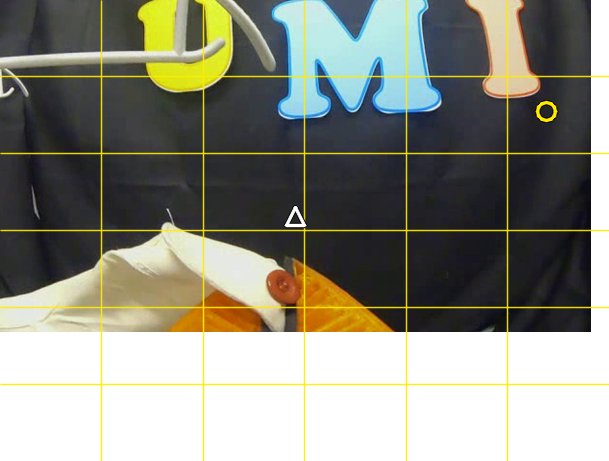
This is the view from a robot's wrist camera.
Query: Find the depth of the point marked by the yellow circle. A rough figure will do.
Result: Depth: 24 in.
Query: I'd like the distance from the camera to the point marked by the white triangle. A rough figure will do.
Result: The depth is 30 in.
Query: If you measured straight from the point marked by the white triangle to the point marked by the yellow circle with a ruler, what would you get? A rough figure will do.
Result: Best guess: 29 in.
